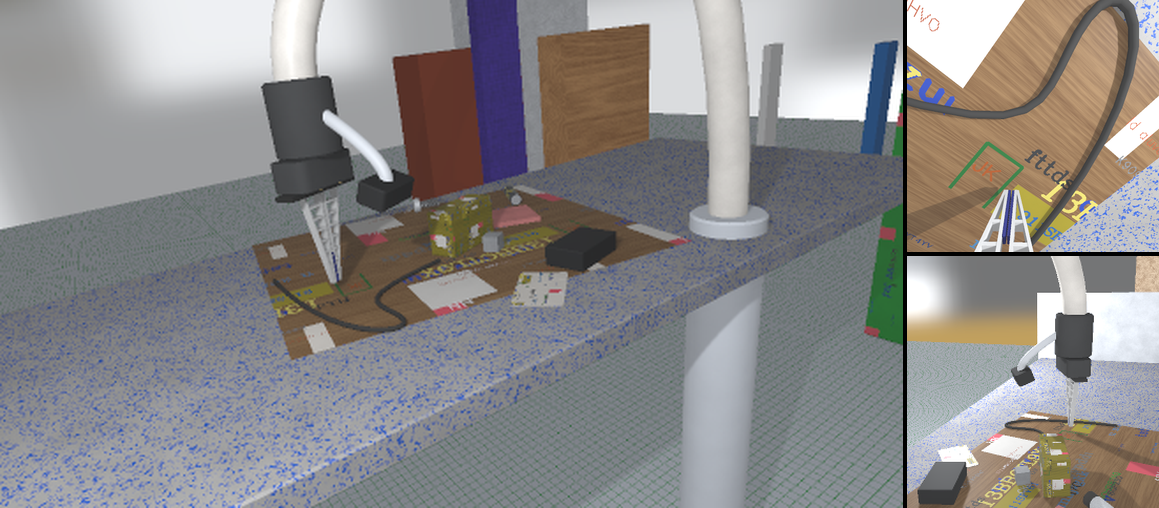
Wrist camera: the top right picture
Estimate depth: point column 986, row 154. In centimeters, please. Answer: Around 12.6 centimeters.
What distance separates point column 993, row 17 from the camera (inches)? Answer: Around 3.8 inches.
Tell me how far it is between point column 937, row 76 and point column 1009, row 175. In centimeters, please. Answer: Around 9.0 centimeters.
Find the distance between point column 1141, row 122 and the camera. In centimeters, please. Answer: Around 12.4 centimeters.
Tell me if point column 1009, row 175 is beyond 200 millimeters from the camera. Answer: Nope.
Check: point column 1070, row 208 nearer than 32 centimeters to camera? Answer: Yep.
